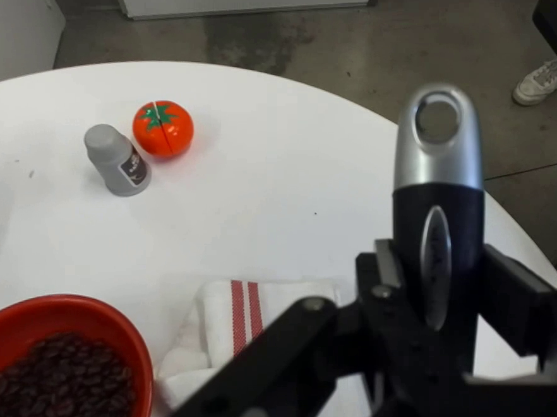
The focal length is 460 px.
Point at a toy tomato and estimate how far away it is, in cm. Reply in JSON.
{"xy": [163, 129], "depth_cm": 45.9}
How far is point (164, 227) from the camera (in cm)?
45.5
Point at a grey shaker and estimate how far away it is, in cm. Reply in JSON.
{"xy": [118, 159], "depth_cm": 42.6}
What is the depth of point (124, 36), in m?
1.72
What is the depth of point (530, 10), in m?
1.98
